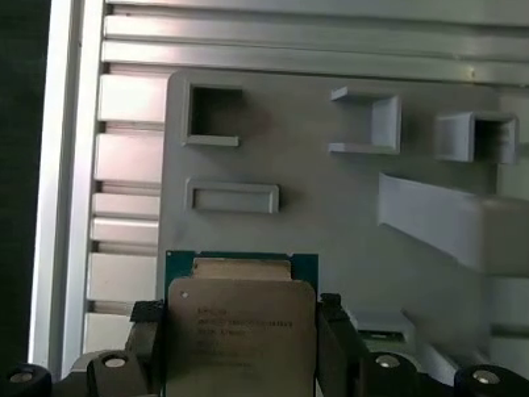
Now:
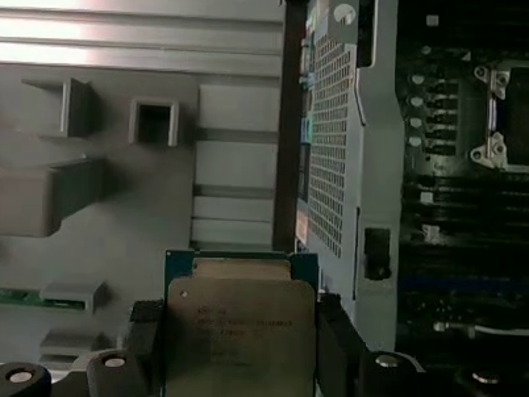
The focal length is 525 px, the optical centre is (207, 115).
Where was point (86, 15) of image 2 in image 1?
[374, 21]
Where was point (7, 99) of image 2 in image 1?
[295, 111]
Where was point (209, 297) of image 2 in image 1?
moved
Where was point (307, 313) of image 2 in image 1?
on the gripper
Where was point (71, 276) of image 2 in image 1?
[369, 303]
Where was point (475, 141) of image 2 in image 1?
out of view
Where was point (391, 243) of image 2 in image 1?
out of view
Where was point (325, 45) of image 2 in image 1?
out of view
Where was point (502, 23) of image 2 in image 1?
out of view
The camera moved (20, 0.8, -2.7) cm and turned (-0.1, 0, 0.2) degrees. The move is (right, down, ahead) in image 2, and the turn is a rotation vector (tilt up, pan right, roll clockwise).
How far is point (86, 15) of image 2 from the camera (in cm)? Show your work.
In image 1: (374, 21)
Lens distortion: small
Corrected for the turn = (374, 21) rotated by (0.1, 0, -0.2) degrees = (374, 19)
Shift in x = 374 - 86 = 288 px
Pixels from centre = 374 - 207 = 167 px
Depth = (focal length * move right - pixels from centre * move ahead) / shift = (525 * 20 - 167 * (-2.7)) / 288 = (10500 - (-450.9)) / 288 = 10950.9 / 288 = 38.0 cm
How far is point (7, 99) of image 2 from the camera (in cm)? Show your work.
In image 1: (295, 111)
Lens distortion: small
Corrected for the turn = (295, 111) rotated by (0.1, 0, -0.2) degrees = (295, 110)
Shift in x = 295 - 7 = 288 px
Pixels from centre = 295 - 207 = 88 px
Depth = (focal length * move right - pixels from centre * move ahead) / shift = (525 * 20 - 88 * (-2.7)) / 288 = (10500 - (-237.6)) / 288 = 10737.6 / 288 = 37.3 cm
